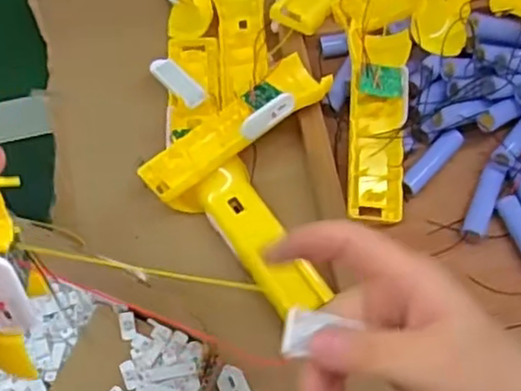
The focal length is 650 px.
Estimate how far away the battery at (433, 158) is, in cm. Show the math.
Edges: (460, 131), (405, 189)
True size ≈ 6.4 cm
Apparent size = √((460 − 405)² + (189 − 131)²) = 80 px
Depth = focal length × true size / apparent size = 650 × 6.4 / 80 = 52.0 cm
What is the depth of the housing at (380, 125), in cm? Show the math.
Edges: (380, 37), (369, 222)
True size ≈ 14.7 cm
Apparent size = √((380 − 369)² + (222 − 37)²) = 185 px
Depth = focal length × true size / apparent size = 650 × 14.7 / 185 = 51.6 cm
